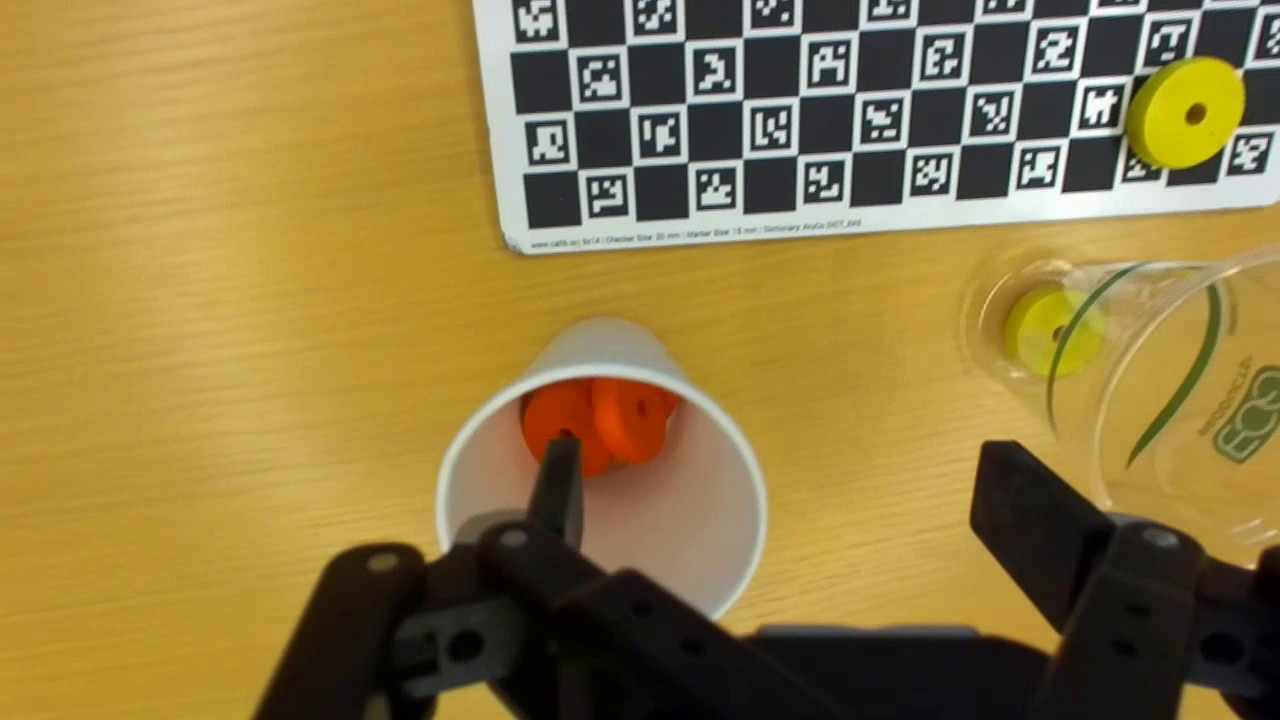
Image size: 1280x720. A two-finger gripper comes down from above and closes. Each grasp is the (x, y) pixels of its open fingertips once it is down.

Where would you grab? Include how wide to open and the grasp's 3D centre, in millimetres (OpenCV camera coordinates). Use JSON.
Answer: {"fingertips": [[1112, 68], [1235, 161]], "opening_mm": 63, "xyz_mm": [192, -90, 265]}

